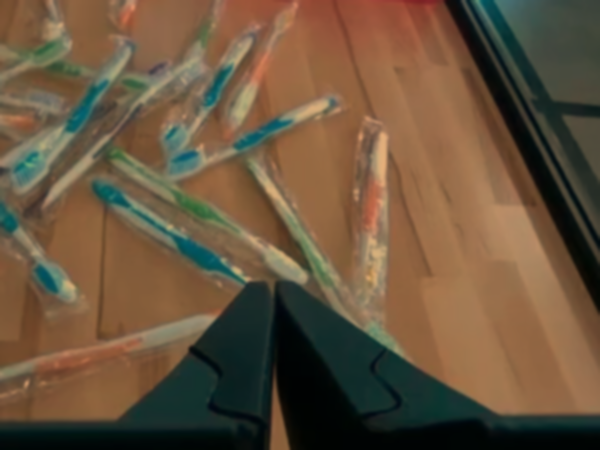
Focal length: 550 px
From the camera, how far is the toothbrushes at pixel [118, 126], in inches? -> The camera is 15.3 inches from the toothbrushes at pixel [118, 126].
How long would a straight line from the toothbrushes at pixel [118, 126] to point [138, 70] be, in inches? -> Roughly 3.2 inches in a straight line.
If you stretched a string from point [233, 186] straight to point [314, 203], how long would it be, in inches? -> About 2.4 inches.
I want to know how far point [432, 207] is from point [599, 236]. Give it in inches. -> My estimate is 5.1 inches.
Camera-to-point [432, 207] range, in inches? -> Maybe 17.6 inches.
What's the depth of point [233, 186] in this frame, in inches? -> Point [233, 186] sits about 15.8 inches away.
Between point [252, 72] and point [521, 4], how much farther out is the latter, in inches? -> The gap is 80.0 inches.
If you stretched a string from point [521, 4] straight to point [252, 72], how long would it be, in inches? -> Roughly 95.0 inches in a straight line.
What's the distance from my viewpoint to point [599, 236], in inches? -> About 17.9 inches.
